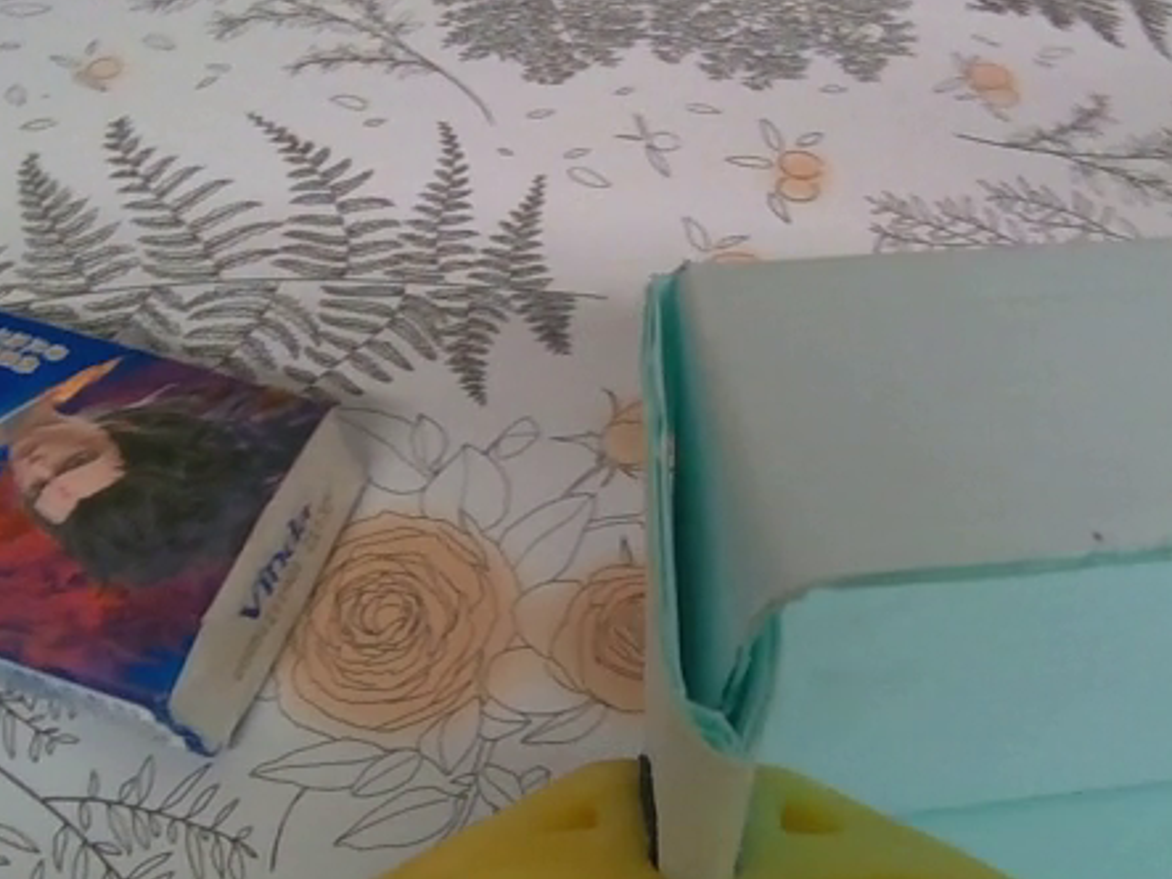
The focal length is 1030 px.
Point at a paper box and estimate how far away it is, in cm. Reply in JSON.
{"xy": [85, 512], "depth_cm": 14.7}
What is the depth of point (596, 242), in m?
0.218
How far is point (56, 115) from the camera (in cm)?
23.0
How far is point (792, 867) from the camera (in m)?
0.072
